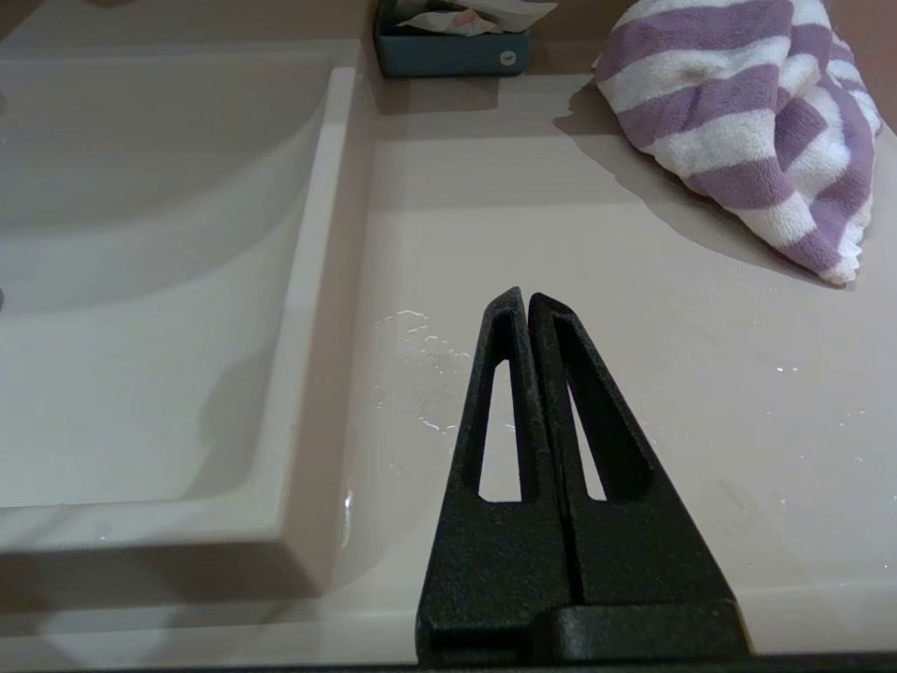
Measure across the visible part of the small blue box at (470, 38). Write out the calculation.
Actual size ≈ 11.0 cm
Edges: (375, 38), (530, 38)
Apparent size = 530 − 375 = 155 px
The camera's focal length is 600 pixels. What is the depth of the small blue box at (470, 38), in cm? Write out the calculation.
Distance from the camera = focal length × actual size ÷ apparent size = 600 × 11.0 ÷ 155 = 42.6 cm
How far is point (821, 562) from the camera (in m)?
0.24
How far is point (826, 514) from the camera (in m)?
0.25
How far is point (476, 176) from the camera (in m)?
0.40
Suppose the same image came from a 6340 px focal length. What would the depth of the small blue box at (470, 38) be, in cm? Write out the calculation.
Distance from the camera = focal length × actual size ÷ apparent size = 6340 × 11.0 ÷ 155 = 449.9 cm
